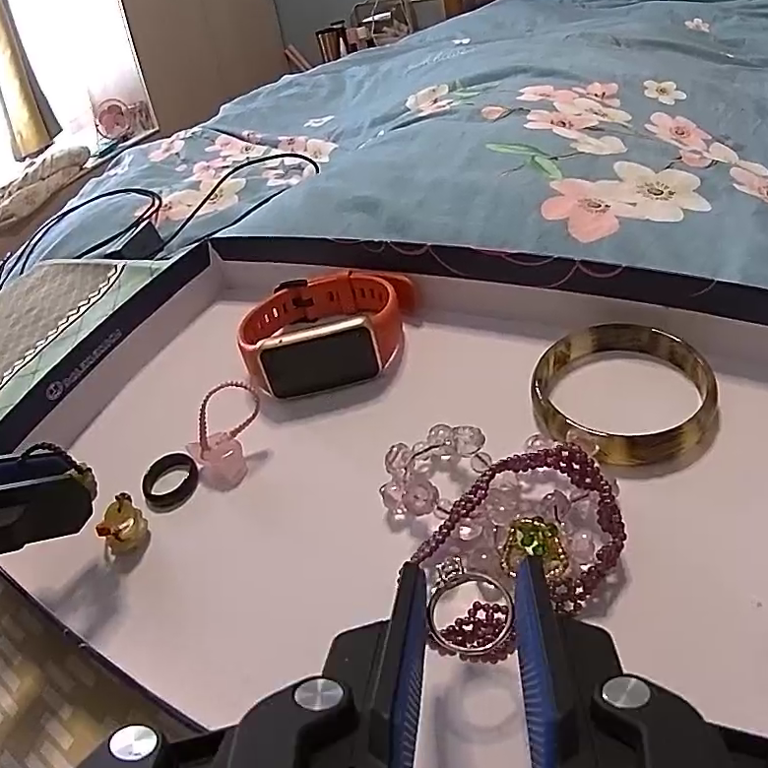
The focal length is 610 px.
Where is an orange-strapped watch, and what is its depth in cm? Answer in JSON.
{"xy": [328, 331], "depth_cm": 20.8}
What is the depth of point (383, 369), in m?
0.23
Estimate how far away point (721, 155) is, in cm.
57.4
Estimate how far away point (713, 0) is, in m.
1.29
